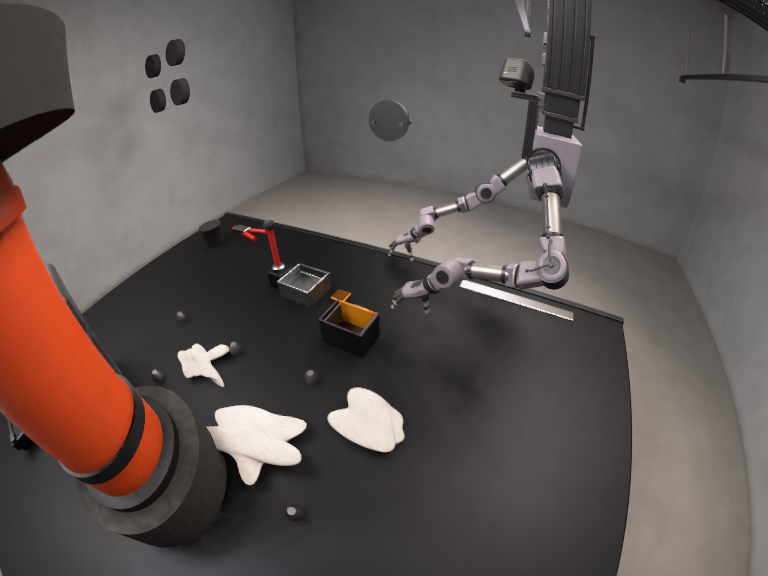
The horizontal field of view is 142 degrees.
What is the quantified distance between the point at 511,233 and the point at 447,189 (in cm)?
152.4

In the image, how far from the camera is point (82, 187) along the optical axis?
217.5 cm

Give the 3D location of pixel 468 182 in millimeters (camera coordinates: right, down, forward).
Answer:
(1303, -1627, 4490)

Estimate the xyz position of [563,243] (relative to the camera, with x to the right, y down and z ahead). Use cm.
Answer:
(49.9, -12.4, 76.0)

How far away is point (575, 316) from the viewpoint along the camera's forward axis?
1239mm

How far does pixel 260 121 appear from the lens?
14.110 ft

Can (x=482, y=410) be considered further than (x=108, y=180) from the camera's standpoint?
No

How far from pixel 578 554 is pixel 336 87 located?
19.237 feet

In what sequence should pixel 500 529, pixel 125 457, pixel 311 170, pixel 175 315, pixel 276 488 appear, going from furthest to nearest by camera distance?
pixel 311 170, pixel 175 315, pixel 276 488, pixel 500 529, pixel 125 457

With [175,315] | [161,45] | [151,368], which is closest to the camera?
[151,368]

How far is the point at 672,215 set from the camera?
305.3cm

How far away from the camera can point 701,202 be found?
102.55 inches

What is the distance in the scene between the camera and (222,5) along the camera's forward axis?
266.4 centimetres

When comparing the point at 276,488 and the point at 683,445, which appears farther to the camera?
the point at 683,445

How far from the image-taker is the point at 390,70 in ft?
12.913

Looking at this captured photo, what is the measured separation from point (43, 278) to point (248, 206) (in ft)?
15.039

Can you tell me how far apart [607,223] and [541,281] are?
4.210 m

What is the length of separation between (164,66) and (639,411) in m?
5.965

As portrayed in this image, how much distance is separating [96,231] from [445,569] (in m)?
4.269

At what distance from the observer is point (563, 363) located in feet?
3.407

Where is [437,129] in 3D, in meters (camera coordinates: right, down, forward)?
(0.804, -2.383, 4.215)

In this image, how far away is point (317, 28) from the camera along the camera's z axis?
3883 mm
